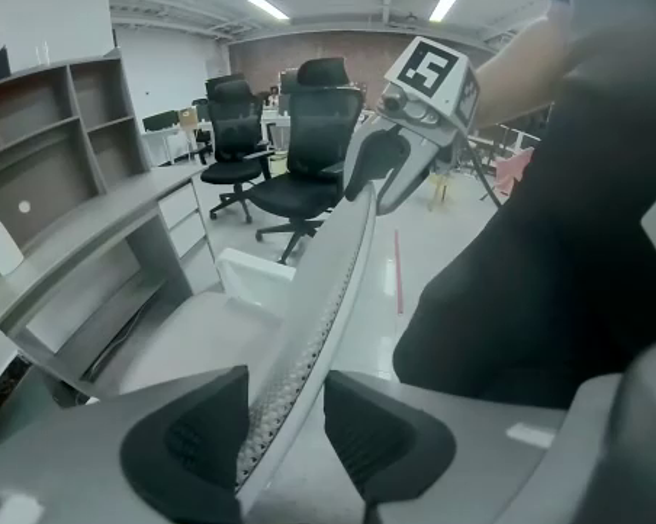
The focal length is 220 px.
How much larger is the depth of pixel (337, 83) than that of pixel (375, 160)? My estimate is 84.1 cm.
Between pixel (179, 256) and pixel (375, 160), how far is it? It comes to 88.1 cm.
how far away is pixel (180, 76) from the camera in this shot Its depth is about 294.6 cm.
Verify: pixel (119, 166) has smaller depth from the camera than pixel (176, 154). Yes
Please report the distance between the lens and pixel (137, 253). About 83.8 cm.
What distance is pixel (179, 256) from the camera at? 80.2 cm.
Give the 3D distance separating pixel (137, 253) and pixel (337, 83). Somewhere around 148.7 cm.
